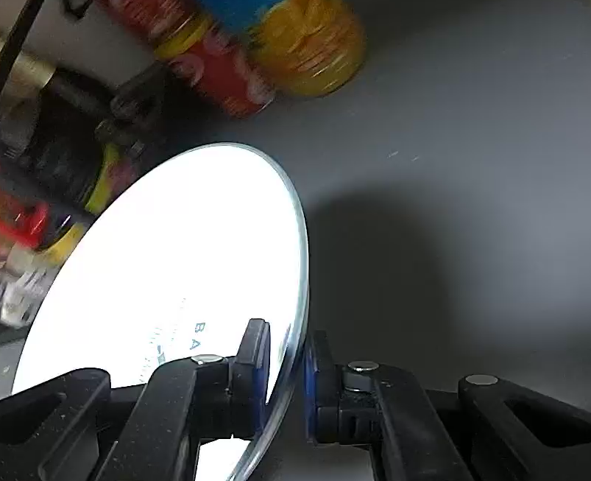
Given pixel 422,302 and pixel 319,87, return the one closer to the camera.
pixel 422,302

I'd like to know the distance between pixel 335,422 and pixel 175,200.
129 millimetres

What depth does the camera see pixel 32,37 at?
385 millimetres

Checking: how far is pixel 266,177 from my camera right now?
170 millimetres

